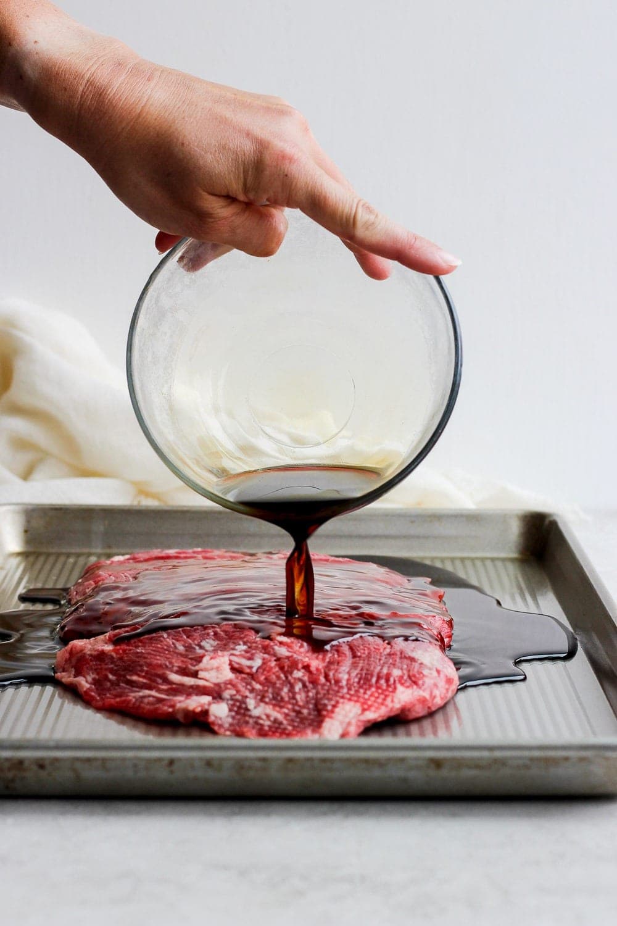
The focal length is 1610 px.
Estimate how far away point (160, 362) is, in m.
0.80
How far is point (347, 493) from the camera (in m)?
0.78
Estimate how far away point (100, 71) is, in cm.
76.7
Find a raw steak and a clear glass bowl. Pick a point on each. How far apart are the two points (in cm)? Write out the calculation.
Raw steak: pixel (247, 655), depth ~ 77.2 cm
Clear glass bowl: pixel (290, 370), depth ~ 80.6 cm
Difference across the image ~ 14.0 cm
Depth difference = 80.6 - 77.2 = 3.4 cm
Straight-line distance = sqrt(difference across the image**2 + depth difference**2) = sqrt(14.0**2 + 3.4**2) = 14.4 cm
